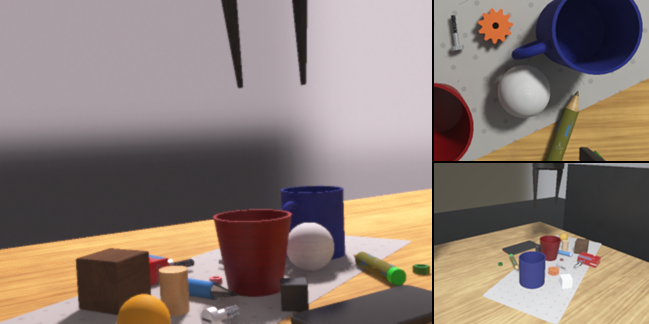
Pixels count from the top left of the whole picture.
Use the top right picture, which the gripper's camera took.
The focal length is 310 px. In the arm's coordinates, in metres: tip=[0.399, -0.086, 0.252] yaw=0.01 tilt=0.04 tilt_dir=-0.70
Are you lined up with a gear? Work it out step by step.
Gear: at (500, 22)
Spot straight below the gripper: (486, 83)
Error right in the image ≈ 0.014 m
Error up in the image ≈ 0.070 m
Image right, in the arm's axes = (cos(yaw), sin(yaw)) = (cos(0.01), sin(0.01)) = (1.000, 0.010)
Image up, in the arm's axes = (-sin(yaw), cos(yaw)) = (-0.010, 1.000)
Move = error right * image right + error up * image up = 0.014 * (1.000, 0.010) + 0.070 * (-0.010, 1.000) = (0.013, 0.070) m
Goal = tip + move = (0.399, -0.086) + (0.013, 0.070) = (0.412, -0.016) m
Length of the move = sqrt(0.013^2 + 0.070^2) = 0.071 m
Lined up (within 0.02 m)? 0.071 >= 0.02, so no
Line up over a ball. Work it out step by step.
Ball: at (524, 91)
Spot straight below the gripper: (486, 83)
Error right in the image ≈ 0.037 m
Error up in the image ≈ 0.001 m
Image right, in the arm's axes = (cos(yaw), sin(yaw)) = (cos(0.01), sin(0.01)) = (1.000, 0.010)
Image up, in the arm's axes = (-sin(yaw), cos(yaw)) = (-0.010, 1.000)
Move = error right * image right + error up * image up = 0.037 * (1.000, 0.010) + 0.001 * (-0.010, 1.000) = (0.037, 0.001) m
Goal = tip + move = (0.399, -0.086) + (0.037, 0.001) = (0.436, -0.085) m
Length of the move = sqrt(0.037^2 + 0.001^2) = 0.037 m
Lined up before the move (within 0.02 m)? 0.037 >= 0.02, so no
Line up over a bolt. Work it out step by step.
Bolt: at (455, 34)
Spot straight below the gripper: (486, 83)
Error right in the image ≈ -0.035 m
Error up in the image ≈ 0.055 m
Image right, in the arm's axes = (cos(yaw), sin(yaw)) = (cos(0.01), sin(0.01)) = (1.000, 0.010)
Image up, in the arm's axes = (-sin(yaw), cos(yaw)) = (-0.010, 1.000)
Move = error right * image right + error up * image up = -0.035 * (1.000, 0.010) + 0.055 * (-0.010, 1.000) = (-0.036, 0.055) m
Goal = tip + move = (0.399, -0.086) + (-0.036, 0.055) = (0.363, -0.031) m
Length of the move = sqrt((-0.036)^2 + 0.055^2) = 0.066 m
Lined up before the move (within 0.02 m)? 0.066 >= 0.02, so no
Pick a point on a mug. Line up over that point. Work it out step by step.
Mug: at (588, 30)
Spot straight below the gripper: (486, 83)
Error right in the image ≈ 0.117 m
Error up in the image ≈ 0.064 m
Image right, in the arm's axes = (cos(yaw), sin(yaw)) = (cos(0.01), sin(0.01)) = (1.000, 0.010)
Image up, in the arm's axes = (-sin(yaw), cos(yaw)) = (-0.010, 1.000)
Move = error right * image right + error up * image up = 0.117 * (1.000, 0.010) + 0.064 * (-0.010, 1.000) = (0.116, 0.065) m
Goal = tip + move = (0.399, -0.086) + (0.116, 0.065) = (0.515, -0.021) m
Length of the move = sqrt(0.116^2 + 0.065^2) = 0.133 m
Lined up before the move (within 0.02 m)? 0.133 >= 0.02, so no
